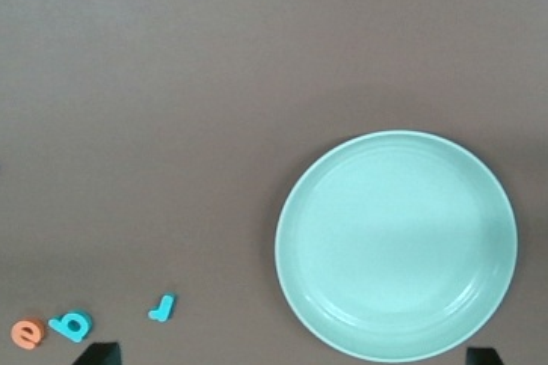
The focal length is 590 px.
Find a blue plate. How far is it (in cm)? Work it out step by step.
Location: (399, 234)
Edges: (275, 246), (517, 246)
Size in pixels = 517 - 275 = 242 px
Real size ≈ 19.8 cm
Depth = focal length · real size / size in pixels = 590 · 19.8 / 242 = 48.3 cm
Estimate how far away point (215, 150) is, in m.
0.488
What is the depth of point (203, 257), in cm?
50.3
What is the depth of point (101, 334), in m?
0.515
